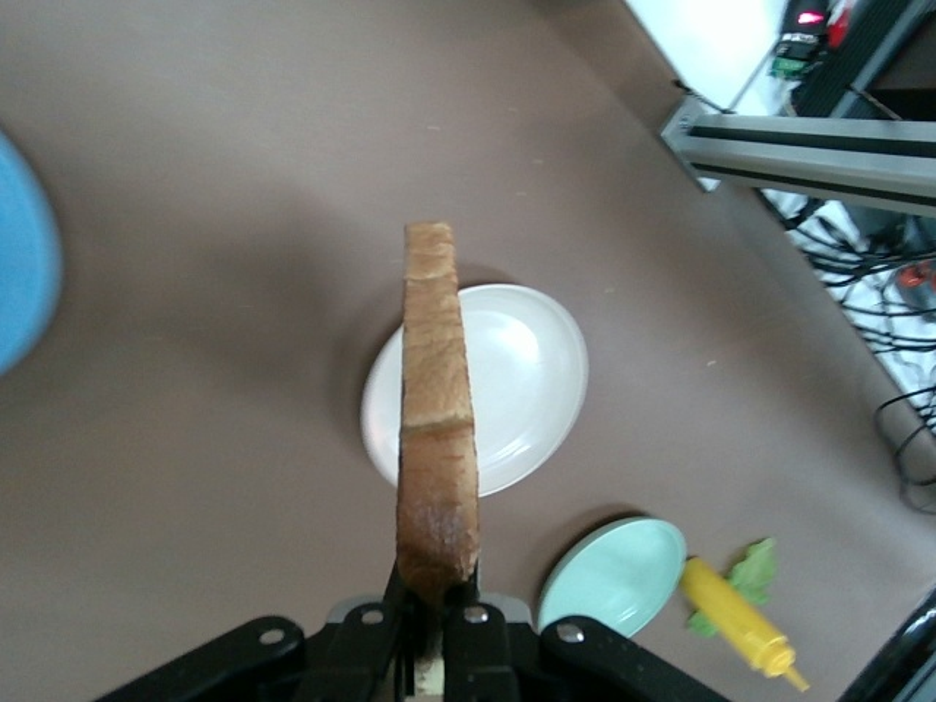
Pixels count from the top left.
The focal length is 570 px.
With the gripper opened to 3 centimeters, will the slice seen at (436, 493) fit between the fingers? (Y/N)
Y

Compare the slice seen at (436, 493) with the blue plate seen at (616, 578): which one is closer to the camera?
That would be the slice.

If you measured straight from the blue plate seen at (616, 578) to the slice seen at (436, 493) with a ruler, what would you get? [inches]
Around 25.2 inches, point to point.

